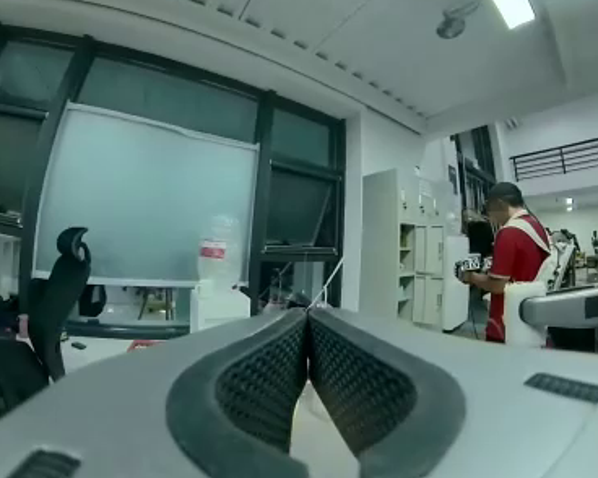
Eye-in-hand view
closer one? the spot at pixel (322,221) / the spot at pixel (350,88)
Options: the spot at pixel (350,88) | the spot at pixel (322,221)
the spot at pixel (350,88)

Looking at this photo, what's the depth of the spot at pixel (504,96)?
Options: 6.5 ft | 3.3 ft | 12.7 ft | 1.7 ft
6.5 ft

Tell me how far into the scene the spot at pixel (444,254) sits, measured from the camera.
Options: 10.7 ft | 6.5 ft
6.5 ft

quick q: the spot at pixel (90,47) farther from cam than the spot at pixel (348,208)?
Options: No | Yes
No

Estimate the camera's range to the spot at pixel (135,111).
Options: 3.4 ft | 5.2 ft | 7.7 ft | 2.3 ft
5.2 ft

